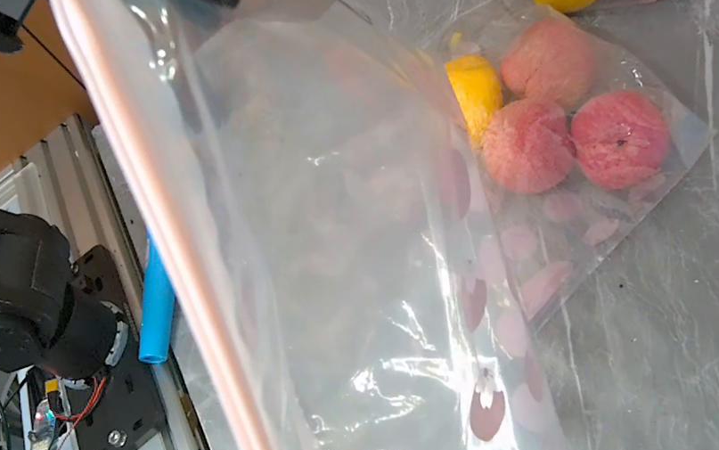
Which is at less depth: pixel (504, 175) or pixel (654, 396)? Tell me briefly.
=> Going with pixel (654, 396).
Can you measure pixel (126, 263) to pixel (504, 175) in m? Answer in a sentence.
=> It comes to 0.357 m.
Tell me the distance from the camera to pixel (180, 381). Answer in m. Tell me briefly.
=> Somewhere near 0.486 m.
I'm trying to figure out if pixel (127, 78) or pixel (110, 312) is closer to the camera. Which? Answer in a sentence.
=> Pretty sure it's pixel (127, 78).
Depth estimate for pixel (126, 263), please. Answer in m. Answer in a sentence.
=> The camera is 0.565 m from pixel (126, 263).
